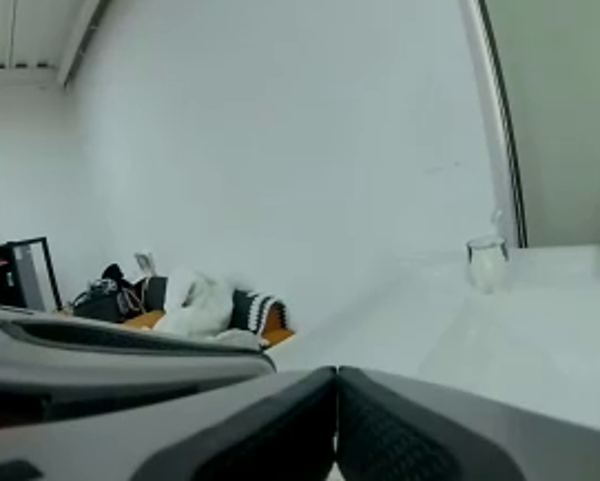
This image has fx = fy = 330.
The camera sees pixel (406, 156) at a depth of 75.5 cm.
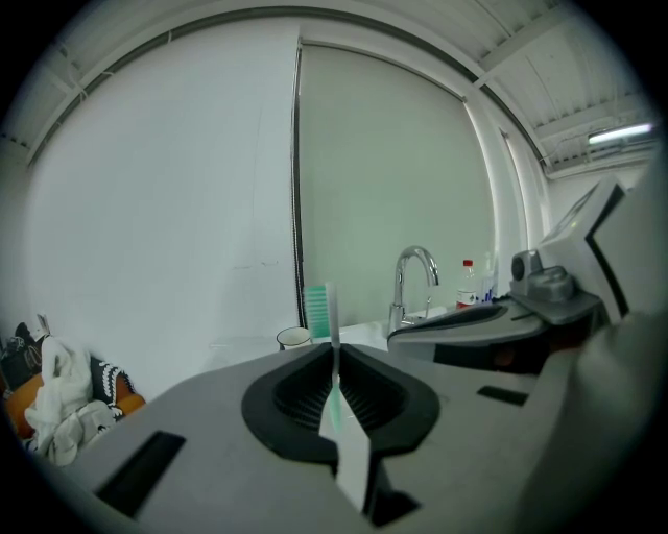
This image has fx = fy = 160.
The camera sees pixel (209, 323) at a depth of 35.0 cm.
